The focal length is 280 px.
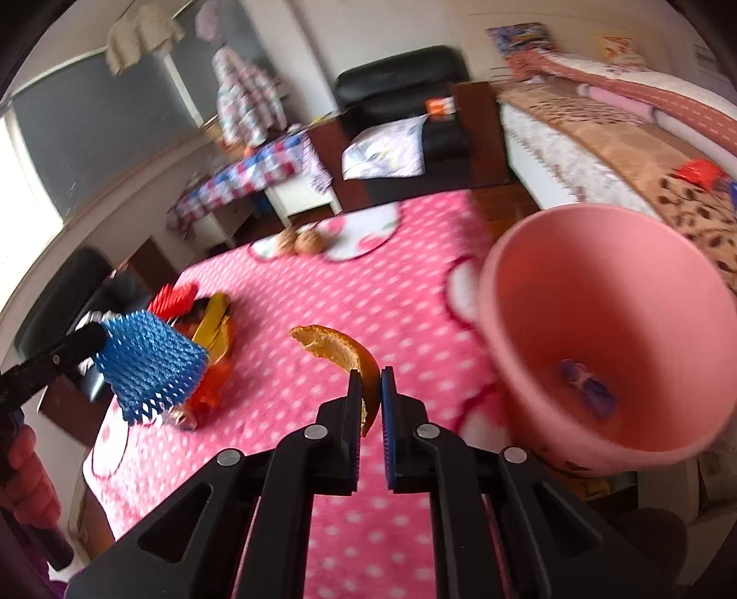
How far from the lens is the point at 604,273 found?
8.42 inches

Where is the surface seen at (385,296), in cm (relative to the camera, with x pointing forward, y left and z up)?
(25.2, -1.4, 0.7)

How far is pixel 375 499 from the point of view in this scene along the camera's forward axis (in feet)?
0.445

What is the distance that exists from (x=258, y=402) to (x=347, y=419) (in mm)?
169

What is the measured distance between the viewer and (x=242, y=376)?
246mm

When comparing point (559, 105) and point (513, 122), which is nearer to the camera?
point (559, 105)

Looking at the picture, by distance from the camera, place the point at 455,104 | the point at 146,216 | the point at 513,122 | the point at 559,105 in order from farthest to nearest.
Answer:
the point at 146,216, the point at 455,104, the point at 513,122, the point at 559,105

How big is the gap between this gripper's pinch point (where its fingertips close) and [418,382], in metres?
0.063

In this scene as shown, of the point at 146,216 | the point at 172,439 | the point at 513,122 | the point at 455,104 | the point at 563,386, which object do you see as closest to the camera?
the point at 172,439

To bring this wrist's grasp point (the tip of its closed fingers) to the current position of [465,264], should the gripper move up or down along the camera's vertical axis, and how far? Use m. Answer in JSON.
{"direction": "up", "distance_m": 0.070}

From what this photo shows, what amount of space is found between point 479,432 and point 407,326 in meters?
0.103

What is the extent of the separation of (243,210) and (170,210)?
1.973 feet

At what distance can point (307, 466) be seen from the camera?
0.210 ft

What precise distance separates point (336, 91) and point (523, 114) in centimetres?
128.6

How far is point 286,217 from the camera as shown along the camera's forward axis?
1703 mm

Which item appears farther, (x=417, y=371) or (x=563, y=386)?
(x=563, y=386)

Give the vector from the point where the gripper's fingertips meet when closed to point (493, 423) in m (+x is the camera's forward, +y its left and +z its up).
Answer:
(0.010, -0.068, -0.031)

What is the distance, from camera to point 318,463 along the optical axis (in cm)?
6.8

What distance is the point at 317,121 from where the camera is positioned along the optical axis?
133.2 cm

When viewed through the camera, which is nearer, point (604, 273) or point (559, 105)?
point (604, 273)

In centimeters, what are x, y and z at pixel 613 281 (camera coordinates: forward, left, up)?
(21.2, -25.1, 2.3)

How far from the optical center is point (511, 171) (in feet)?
3.847

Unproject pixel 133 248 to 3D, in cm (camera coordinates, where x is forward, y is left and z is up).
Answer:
(139.4, 159.3, 37.6)

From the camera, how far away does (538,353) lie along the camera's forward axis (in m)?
0.277

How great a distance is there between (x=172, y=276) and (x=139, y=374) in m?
1.258

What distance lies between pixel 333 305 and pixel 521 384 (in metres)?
0.189

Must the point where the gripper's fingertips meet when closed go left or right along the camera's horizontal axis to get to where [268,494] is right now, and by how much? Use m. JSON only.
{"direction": "left", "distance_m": 0.025}
